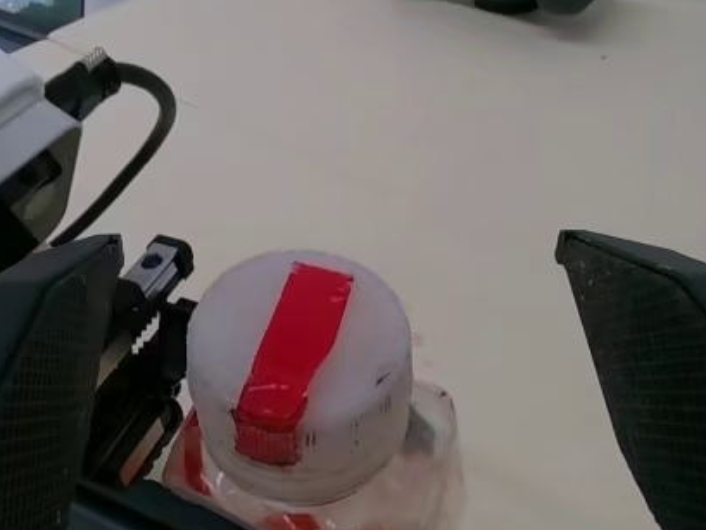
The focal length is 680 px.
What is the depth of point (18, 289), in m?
0.07
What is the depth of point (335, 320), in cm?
10.6
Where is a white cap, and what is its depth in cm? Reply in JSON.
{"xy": [299, 373], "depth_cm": 10.0}
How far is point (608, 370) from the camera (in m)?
0.09
